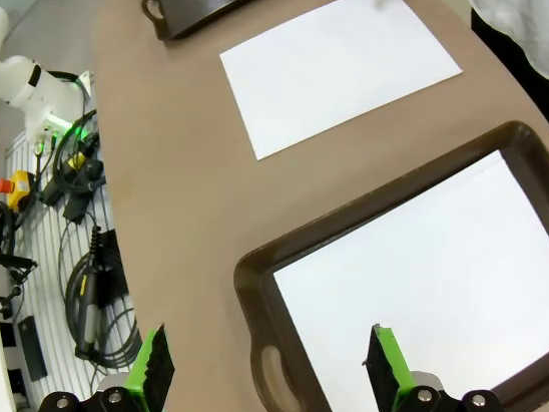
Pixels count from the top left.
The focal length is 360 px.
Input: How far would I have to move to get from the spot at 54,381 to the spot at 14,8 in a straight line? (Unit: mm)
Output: 4373 mm
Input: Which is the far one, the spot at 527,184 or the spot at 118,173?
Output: the spot at 118,173
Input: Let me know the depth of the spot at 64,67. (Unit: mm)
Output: 2206 mm
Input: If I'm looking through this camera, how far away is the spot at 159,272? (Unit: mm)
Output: 461 mm
